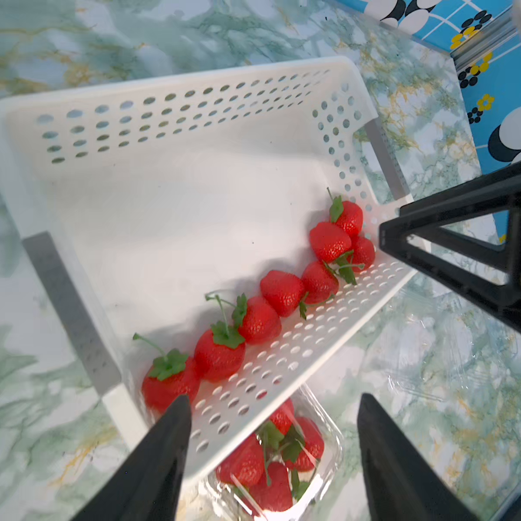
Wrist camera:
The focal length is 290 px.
[request] In this image, how far are the gripper's fingertips from the strawberry at [173, 378]? Answer in a sentence.
[reply] The distance from the fingertips to the strawberry at [173, 378] is 14.0 cm.
[request] sideways offset the white basket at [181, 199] vs gripper
Answer in a sentence.
[reply] I need to move sideways to line up with the white basket, and the move is 7.8 cm left.
[request] How far ahead of your fingertips is the white basket, counting only the way the gripper faces? Answer in a sentence.
[reply] The remaining forward travel before the fingers are even with the white basket is 19.2 cm.
